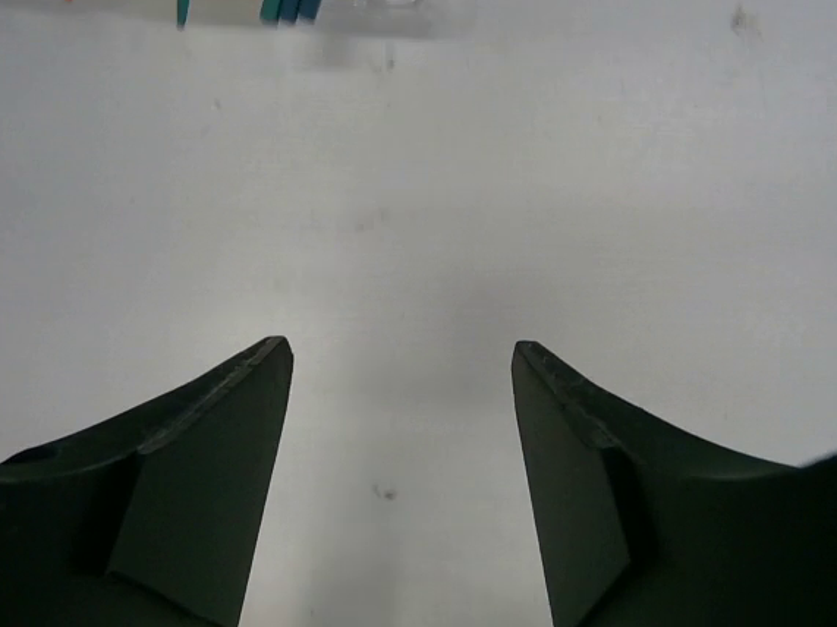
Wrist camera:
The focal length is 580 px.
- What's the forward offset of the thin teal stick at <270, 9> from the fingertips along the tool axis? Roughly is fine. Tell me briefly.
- The thin teal stick at <270, 9> is 15 cm ahead.
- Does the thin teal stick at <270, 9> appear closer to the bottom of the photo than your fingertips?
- No.
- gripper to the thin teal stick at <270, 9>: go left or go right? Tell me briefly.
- Left, judging by the image.
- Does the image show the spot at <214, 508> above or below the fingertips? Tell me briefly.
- In the image, the spot at <214, 508> is below the fingertips.
